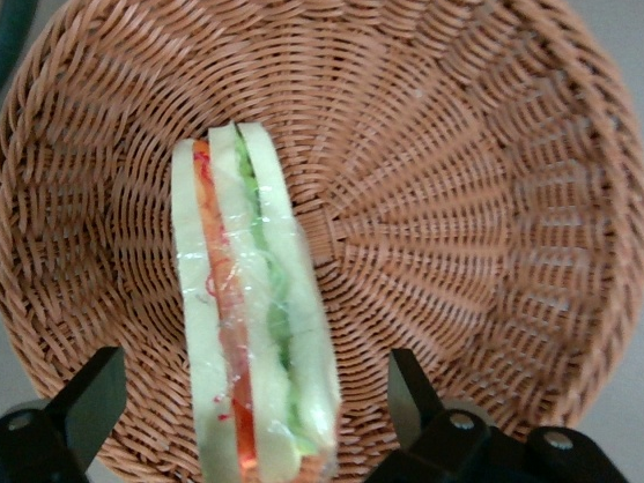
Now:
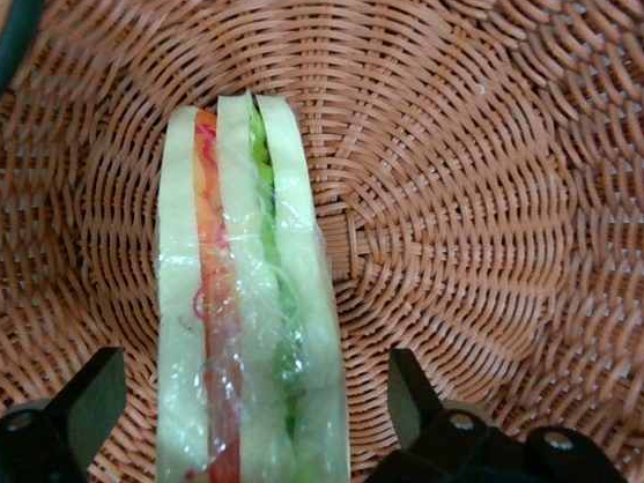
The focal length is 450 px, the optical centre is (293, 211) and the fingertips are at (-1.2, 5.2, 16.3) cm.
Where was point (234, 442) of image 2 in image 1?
[245, 374]
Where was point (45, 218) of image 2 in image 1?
[84, 243]
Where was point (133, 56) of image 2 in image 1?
[138, 104]
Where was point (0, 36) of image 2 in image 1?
[40, 106]
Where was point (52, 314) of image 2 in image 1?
[99, 320]
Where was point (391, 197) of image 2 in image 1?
[357, 189]
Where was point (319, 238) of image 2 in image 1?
[297, 227]
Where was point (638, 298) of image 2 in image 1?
[566, 245]
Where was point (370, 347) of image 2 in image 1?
[359, 314]
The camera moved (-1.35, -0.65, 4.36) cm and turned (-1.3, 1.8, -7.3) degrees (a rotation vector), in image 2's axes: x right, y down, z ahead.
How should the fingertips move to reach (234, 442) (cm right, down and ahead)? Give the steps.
Same point in image 1: (245, 374)
Lens distortion: small
With the camera's turn undone = (245, 374) rotated by (1.3, -1.8, 7.3) degrees = (211, 355)
Disparity in y = 355 - 442 = -87 px
Pixels from centre = 355 - 211 = 144 px
Depth = (focal length * move down - pixels from centre * move ahead) / disparity = (450 * (-0.65) - 144 * 4.36) / (-87) = (-292.5 - 627.84) / (-87) = -920.34 / (-87) = 10.6 cm
Right of the camera = (x - centre x) * depth / focal length = (234 - 293) * 10.6 / 450 = -1.4 cm
Down from the camera = (y - centre y) * depth / focal length = (442 - 211) * 10.6 / 450 = 5.4 cm
Offset = (right, down, depth) - fingertips = (-1.4, 5.4, 10.6) - (-1.2, 5.2, 16.3) = (-0.2, 0.2, -5.7) cm
Between the fingers? no
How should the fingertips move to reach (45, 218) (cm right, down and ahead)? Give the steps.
Same point in image 1: (84, 243)
Lens distortion: small
With the camera's turn undone = (84, 243) rotated by (1.3, -1.8, 7.3) degrees = (65, 205)
Disparity in x = 65 - 45 = 20 px
Pixels from centre = 65 - 293 = -228 px
Depth = (focal length * move right - pixels from centre * move ahead) / disparity = (450 * (-1.35) - (-228) * 4.36) / 20 = (-607.5 - (-994.08)) / 20 = 386.58 / 20 = 19.3 cm
Right of the camera = (x - centre x) * depth / focal length = (45 - 293) * 19.3 / 450 = -10.6 cm
Down from the camera = (y - centre y) * depth / focal length = (218 - 211) * 19.3 / 450 = 0.3 cm
Offset = (right, down, depth) - fingertips = (-10.6, 0.3, 19.3) - (-1.2, 5.2, 16.3) = (-9.4, -4.9, 3.0) cm
Between the fingers? no
